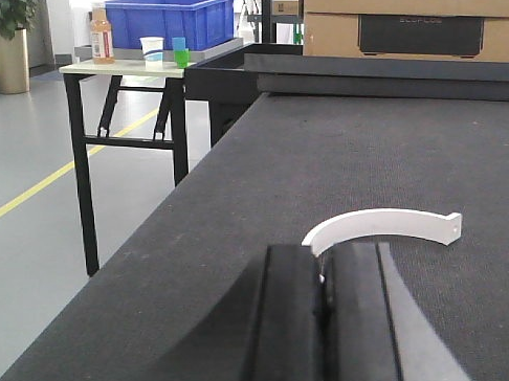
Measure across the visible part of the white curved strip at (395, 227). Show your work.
Physical span ~ 14.7 cm
Endpoints: (306, 235), (461, 222)
Span in the image = sqrt((461 - 306)**2 + (235 - 222)**2) = 156 px
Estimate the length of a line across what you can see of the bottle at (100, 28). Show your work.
Physical span ~ 19.4 cm
Endpoints: (98, 4), (104, 63)
Span in the image = sqrt((104 - 98)**2 + (63 - 4)**2) = 59 px
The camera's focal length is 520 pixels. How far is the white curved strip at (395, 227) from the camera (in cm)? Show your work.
Depth = focal length * physical span / span in the image = 520 * 14.7 / 156 = 49.0 cm
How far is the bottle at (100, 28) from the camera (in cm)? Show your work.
Depth = focal length * physical span / span in the image = 520 * 19.4 / 59 = 171.0 cm
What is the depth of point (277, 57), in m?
1.068
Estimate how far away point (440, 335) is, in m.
0.356
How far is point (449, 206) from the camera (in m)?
0.559
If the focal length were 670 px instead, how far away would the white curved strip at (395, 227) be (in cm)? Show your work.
Depth = focal length * physical span / span in the image = 670 * 14.7 / 156 = 63.1 cm
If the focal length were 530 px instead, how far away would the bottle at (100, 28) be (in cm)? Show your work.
Depth = focal length * physical span / span in the image = 530 * 19.4 / 59 = 174.3 cm
